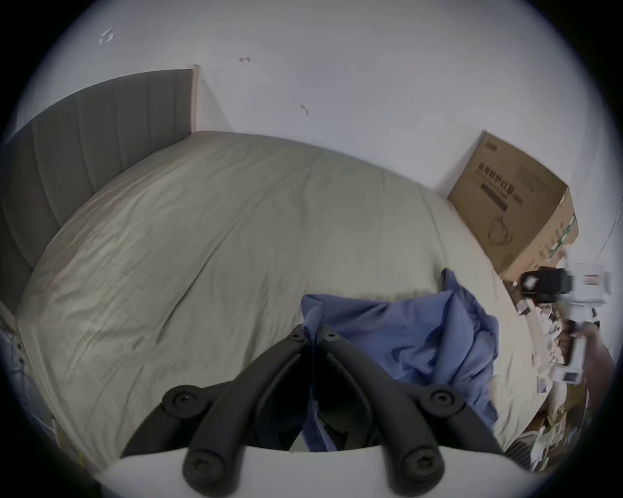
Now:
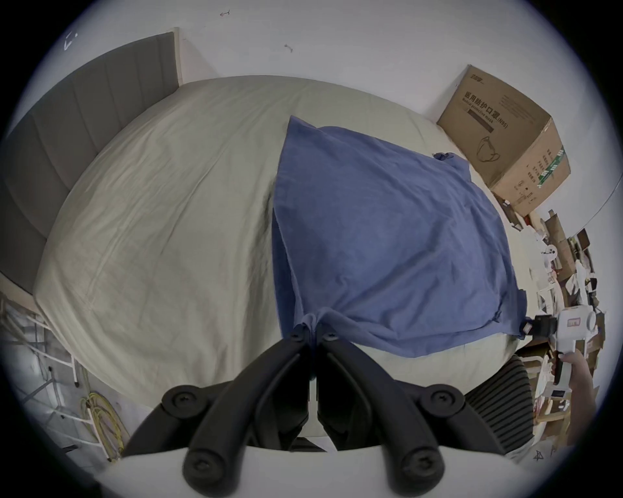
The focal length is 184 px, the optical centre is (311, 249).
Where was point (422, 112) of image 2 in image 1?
[434, 186]
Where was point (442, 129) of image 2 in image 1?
[453, 205]
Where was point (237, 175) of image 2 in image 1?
[216, 306]
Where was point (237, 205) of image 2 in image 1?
[212, 355]
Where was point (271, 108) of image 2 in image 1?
[273, 192]
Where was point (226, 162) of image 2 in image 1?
[206, 280]
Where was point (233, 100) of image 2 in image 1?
[235, 171]
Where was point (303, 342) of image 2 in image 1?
on the gripper
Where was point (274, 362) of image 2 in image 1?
on the gripper
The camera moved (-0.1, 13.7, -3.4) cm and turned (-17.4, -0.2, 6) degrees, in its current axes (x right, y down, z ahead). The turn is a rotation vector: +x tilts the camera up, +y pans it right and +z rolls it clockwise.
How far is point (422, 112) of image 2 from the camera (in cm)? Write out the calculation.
Match in image 1: (434, 186)
Lens distortion: too large to triangulate
Estimated depth ≈ 75.2 cm
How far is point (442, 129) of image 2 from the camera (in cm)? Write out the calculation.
Match in image 1: (453, 205)
Lens distortion: too large to triangulate
Estimated depth ≈ 73.4 cm
